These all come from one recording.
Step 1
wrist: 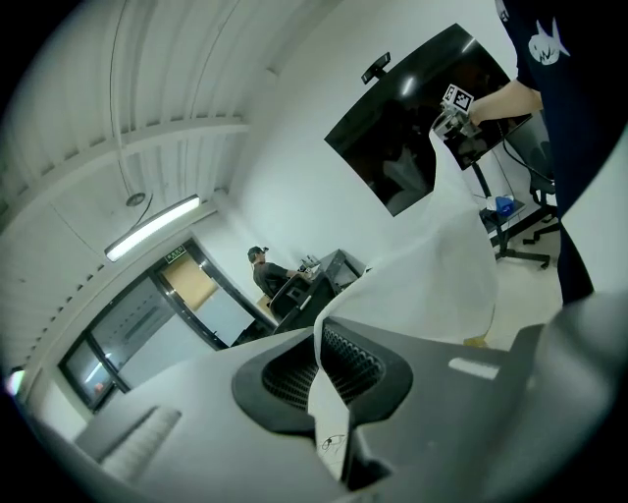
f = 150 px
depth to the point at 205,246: 2.11 m
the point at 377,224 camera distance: 1.48 m
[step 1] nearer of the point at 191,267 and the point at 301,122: the point at 301,122
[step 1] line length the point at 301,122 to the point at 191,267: 2.69 m
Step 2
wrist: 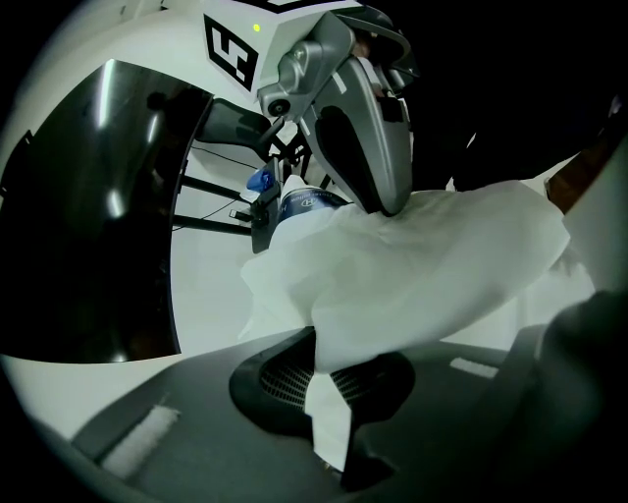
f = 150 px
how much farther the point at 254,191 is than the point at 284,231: 0.52 m
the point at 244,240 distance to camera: 1.02 m
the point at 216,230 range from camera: 0.63 m
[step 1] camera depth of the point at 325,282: 0.95 m
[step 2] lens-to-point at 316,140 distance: 0.11 m
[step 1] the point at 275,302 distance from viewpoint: 0.79 m
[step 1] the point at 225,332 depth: 2.06 m
